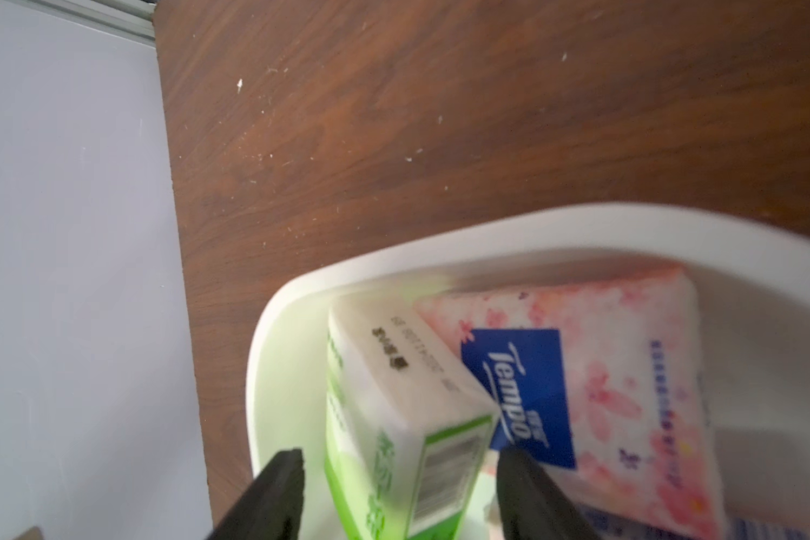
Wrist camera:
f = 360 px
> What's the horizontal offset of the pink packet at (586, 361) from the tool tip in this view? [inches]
right 1.5 in
